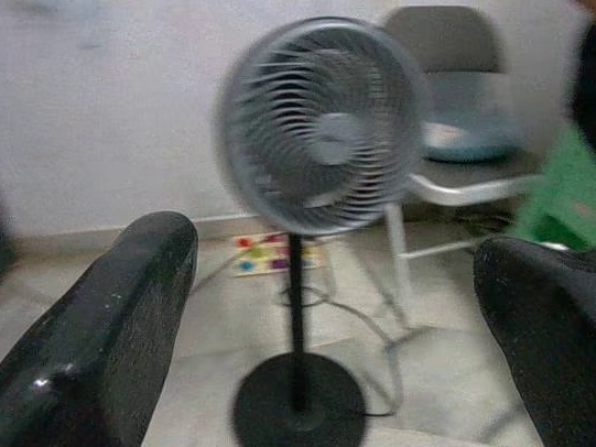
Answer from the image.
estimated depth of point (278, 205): 55.6cm.
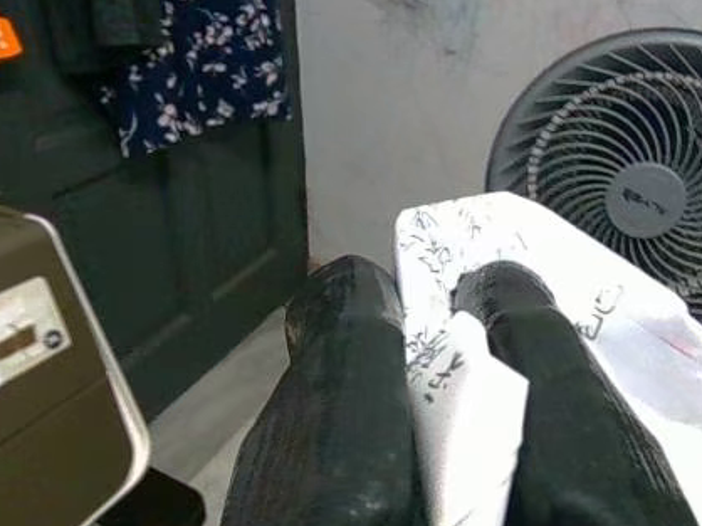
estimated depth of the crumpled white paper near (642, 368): 10.0cm.
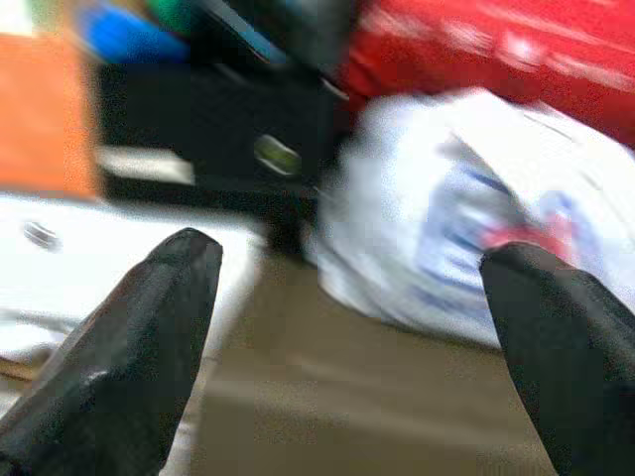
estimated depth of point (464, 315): 34.6cm.
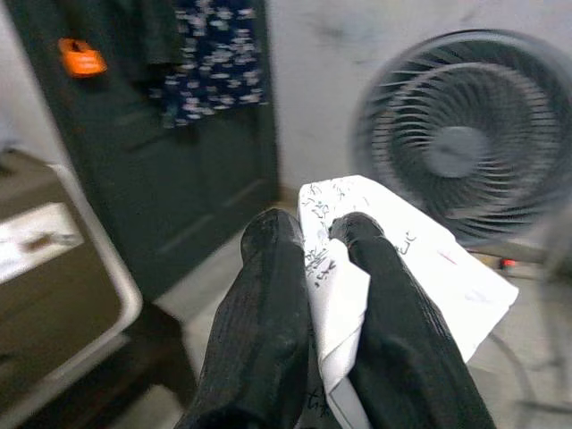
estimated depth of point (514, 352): 91.3cm.
